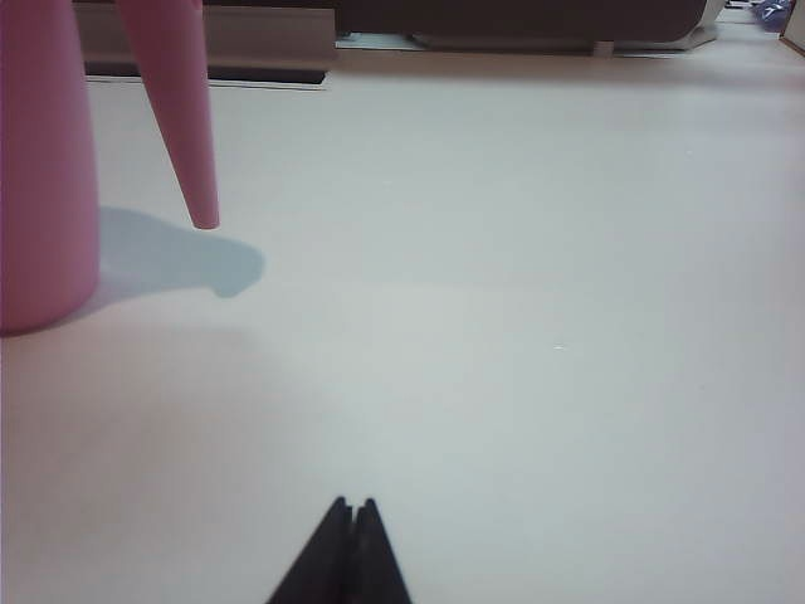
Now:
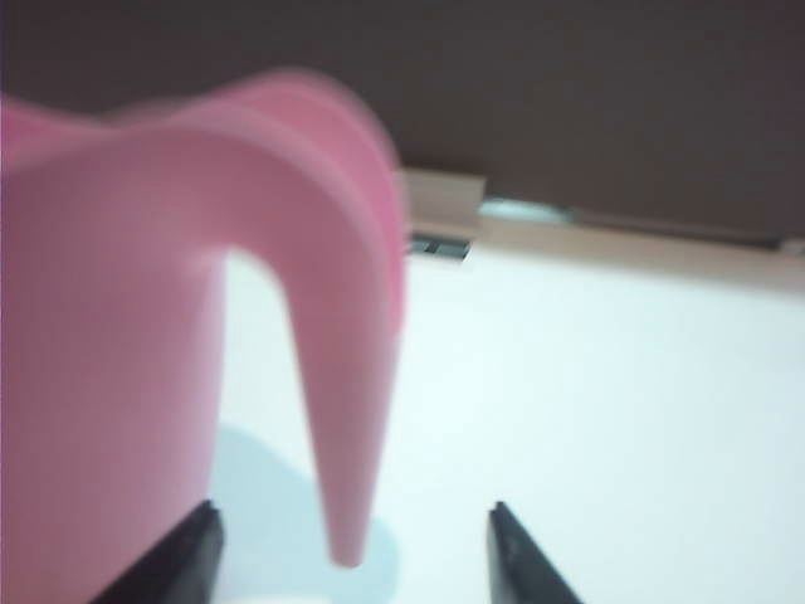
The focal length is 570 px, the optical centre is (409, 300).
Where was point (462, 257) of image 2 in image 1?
[320, 82]
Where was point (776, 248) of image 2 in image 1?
[590, 51]
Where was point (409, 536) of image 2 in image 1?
[272, 248]
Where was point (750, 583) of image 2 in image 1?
[514, 241]
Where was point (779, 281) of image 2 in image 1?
[588, 75]
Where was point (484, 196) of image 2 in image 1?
[338, 29]
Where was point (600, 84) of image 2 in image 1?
out of view
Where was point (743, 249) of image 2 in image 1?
[565, 56]
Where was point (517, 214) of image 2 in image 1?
[373, 47]
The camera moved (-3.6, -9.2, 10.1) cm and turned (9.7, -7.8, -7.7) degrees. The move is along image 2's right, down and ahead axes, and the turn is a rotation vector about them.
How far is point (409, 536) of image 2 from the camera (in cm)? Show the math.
Match in image 1: (272, 248)
Lens distortion: small
With the camera's turn undone = (272, 248) rotated by (-9.7, 7.8, 7.7) degrees = (354, 332)
Shift in y = 332 - 536 = -204 px
Pixels from centre = 332 - 300 = 32 px
Depth = (focal length * move down - pixels from centre * move ahead) / shift = (570 * (-9.2) - 32 * 10.1) / (-204) = (-5244 - 323.2) / (-204) = -5567.2 / (-204) = 27.3 cm
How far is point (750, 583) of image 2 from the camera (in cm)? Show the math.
Match in image 1: (514, 241)
Lens distortion: small
With the camera's turn undone = (514, 241) rotated by (-9.7, 7.8, 7.7) degrees = (597, 358)
Shift in y = 358 - 583 = -225 px
Pixels from centre = 358 - 300 = 58 px
Depth = (focal length * move down - pixels from centre * move ahead) / shift = (570 * (-9.2) - 58 * 10.1) / (-225) = (-5244 - 585.8) / (-225) = -5829.8 / (-225) = 25.9 cm
